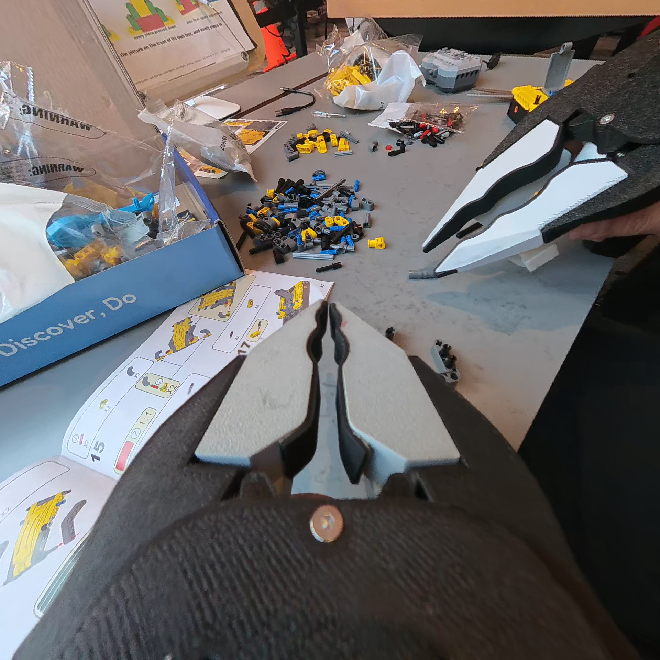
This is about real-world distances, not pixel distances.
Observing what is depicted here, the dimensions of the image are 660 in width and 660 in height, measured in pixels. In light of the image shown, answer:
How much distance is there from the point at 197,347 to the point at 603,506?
0.34 metres

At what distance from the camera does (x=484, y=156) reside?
33.0 cm

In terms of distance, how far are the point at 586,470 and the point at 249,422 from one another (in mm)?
290

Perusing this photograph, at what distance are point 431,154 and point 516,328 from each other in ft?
0.88

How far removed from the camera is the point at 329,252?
10.06 inches

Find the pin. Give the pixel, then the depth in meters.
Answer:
(420, 273), 0.226 meters

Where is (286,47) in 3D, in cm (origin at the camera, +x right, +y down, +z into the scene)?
(-33.3, -217.7, 213.8)

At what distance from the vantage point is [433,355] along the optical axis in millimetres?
190

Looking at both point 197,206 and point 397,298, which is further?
point 197,206

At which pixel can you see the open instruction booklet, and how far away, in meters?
(160, 375), 0.195 meters

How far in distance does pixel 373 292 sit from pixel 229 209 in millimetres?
213

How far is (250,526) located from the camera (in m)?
0.05

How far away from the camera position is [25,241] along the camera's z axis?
15.4cm

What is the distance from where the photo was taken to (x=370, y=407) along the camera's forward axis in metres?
0.08

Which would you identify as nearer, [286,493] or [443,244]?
[286,493]

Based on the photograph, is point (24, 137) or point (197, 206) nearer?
point (24, 137)

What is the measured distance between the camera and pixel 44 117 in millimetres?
176

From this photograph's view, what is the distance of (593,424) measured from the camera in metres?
0.23

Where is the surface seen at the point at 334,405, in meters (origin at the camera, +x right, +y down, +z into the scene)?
(0.003, 0.049, 0.178)
